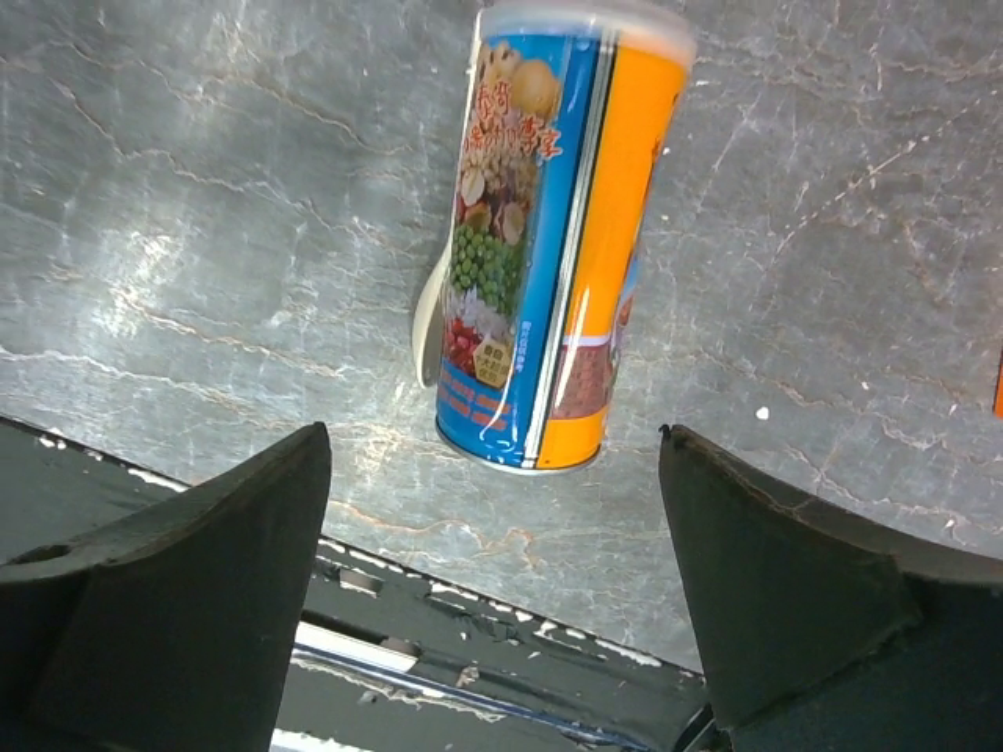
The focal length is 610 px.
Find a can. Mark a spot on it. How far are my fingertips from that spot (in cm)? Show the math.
Where the fingertips would meet: pixel (493, 447), depth ~ 14.9 cm
Can: pixel (580, 79), depth ~ 16.3 cm
Ahead = object depth - fingertip depth = 16.3 - 14.9 = 1.4 cm
Right of the fingertips ~ 2.3 cm
Down from the fingertips ~ -9.7 cm
Total distance = sqrt(ahead**2 + right**2 + down**2) = sqrt(1.4**2 + 2.3**2 + (-9.7)**2) = 10.1 cm
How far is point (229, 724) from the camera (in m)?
0.095
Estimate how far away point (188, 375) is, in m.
0.240
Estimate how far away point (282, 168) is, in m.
0.218
